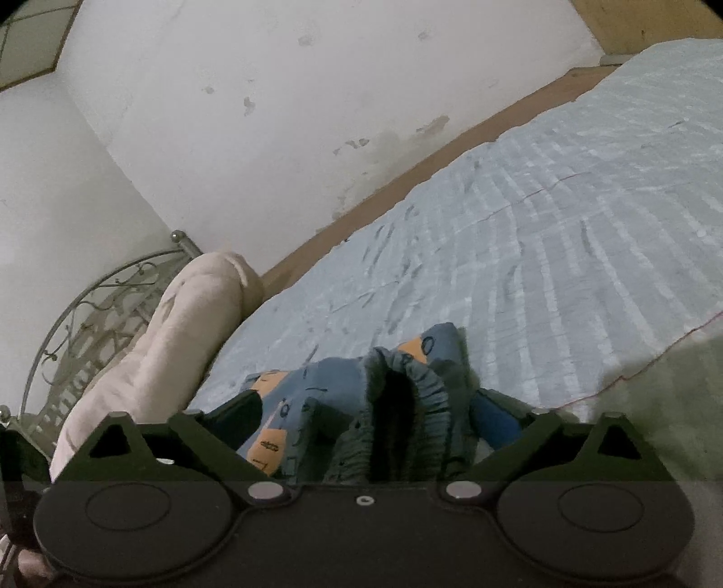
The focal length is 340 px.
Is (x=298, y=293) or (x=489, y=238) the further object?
(x=298, y=293)

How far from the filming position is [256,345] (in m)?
0.557

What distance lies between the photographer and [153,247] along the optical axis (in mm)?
1662

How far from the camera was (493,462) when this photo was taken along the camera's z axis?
65mm

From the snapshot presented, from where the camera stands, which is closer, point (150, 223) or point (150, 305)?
point (150, 305)

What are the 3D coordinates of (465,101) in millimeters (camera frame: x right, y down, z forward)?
(380, -796, 1073)

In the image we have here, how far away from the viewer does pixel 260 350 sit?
0.520 metres

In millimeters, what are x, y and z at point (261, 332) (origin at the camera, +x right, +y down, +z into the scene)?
(-192, 40, 604)

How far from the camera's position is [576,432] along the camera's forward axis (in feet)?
0.249

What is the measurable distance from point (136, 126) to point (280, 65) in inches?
39.48

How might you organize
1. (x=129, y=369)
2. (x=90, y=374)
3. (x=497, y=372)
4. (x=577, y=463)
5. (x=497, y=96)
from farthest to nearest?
(x=90, y=374) → (x=497, y=96) → (x=129, y=369) → (x=497, y=372) → (x=577, y=463)

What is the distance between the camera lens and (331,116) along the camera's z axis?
1239 mm

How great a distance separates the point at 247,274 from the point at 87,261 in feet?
3.606

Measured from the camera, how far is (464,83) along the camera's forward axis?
3.379 feet

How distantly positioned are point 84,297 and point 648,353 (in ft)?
6.109

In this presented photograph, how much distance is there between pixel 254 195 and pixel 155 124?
0.766 metres

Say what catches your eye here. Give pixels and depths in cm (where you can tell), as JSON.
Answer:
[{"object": "gathered elastic waistband", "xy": [407, 407]}, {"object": "metal headboard", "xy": [86, 326], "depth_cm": 119.9}]

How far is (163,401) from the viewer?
57.8 centimetres
